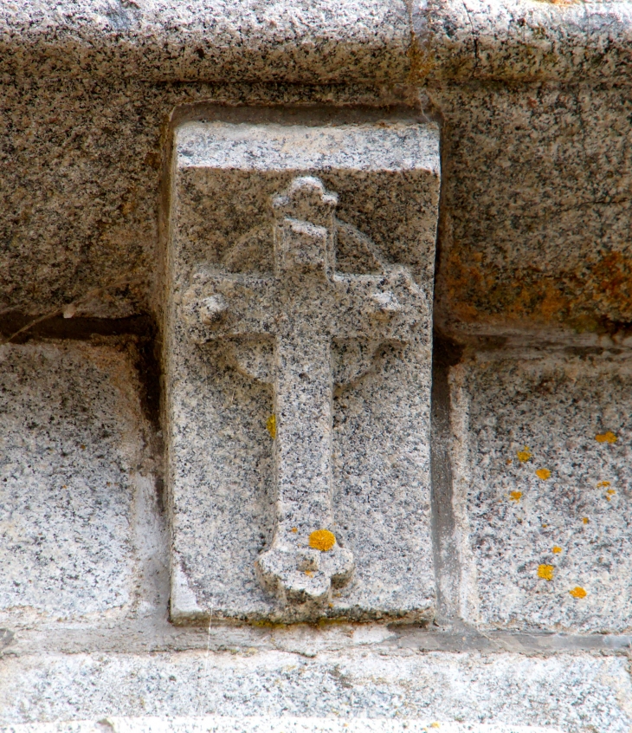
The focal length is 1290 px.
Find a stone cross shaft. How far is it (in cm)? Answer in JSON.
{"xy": [307, 374], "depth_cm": 100.0}
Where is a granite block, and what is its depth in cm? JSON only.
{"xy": [299, 366], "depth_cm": 100.1}
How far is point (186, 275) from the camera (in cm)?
101.5
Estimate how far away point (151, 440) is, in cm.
107.9
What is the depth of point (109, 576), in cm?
100.8
